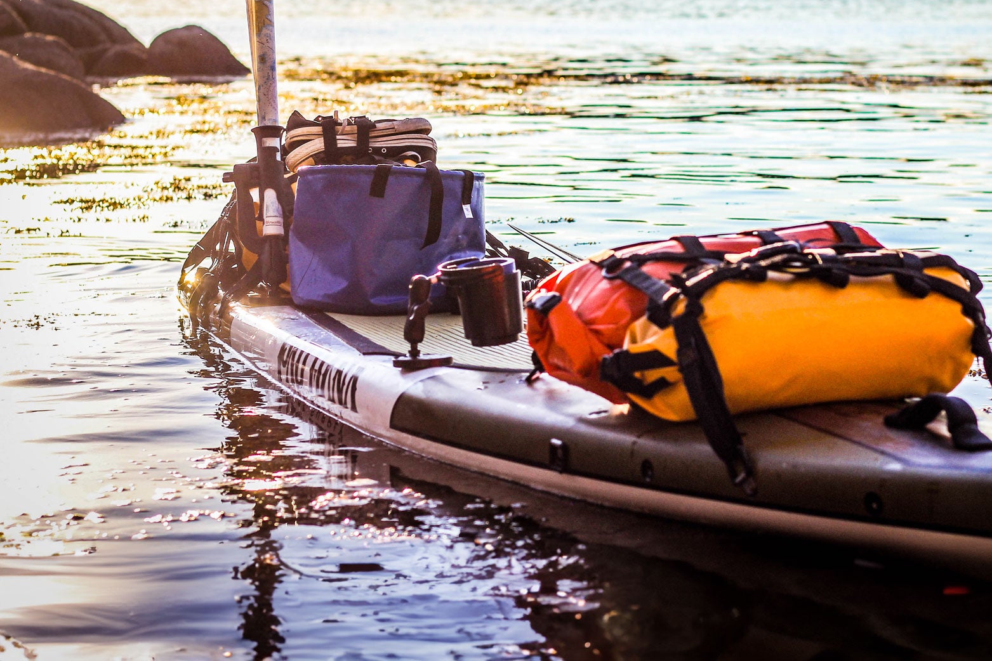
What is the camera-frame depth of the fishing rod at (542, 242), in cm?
641.0
